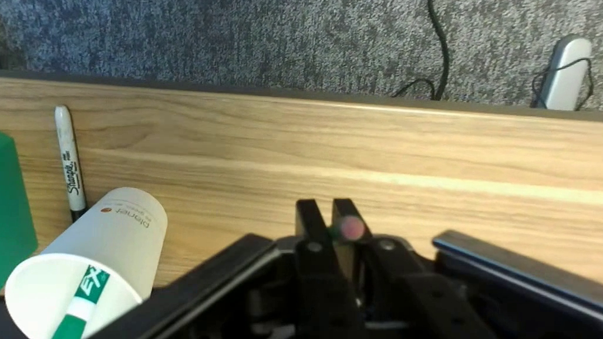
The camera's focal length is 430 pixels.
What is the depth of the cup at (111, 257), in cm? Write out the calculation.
Physical span ≈ 12.7 cm
Opposite edges: (21, 330), (165, 214)
Span in pixels = √((165 − 21)² + (330 − 214)²) = 185 px
Distance = focal length × physical span ÷ span in pixels = 430 × 12.7 ÷ 185 = 29.5 cm
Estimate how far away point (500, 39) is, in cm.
99.3
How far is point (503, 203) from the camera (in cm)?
32.1
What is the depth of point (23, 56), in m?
1.116
